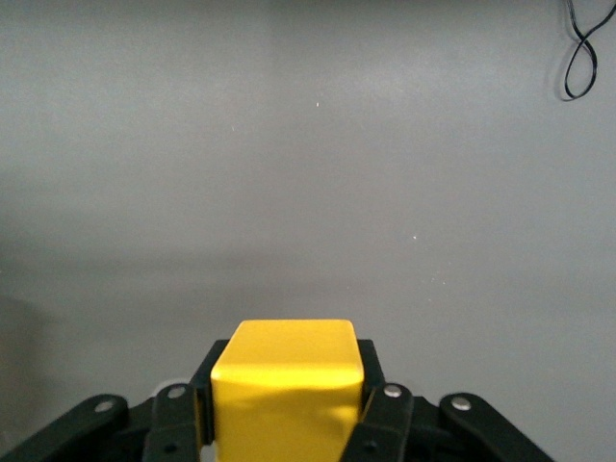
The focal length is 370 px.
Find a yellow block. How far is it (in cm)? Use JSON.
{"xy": [287, 377], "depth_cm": 11.5}
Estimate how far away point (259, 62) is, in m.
0.497
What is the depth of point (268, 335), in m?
0.141
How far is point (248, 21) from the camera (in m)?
0.486
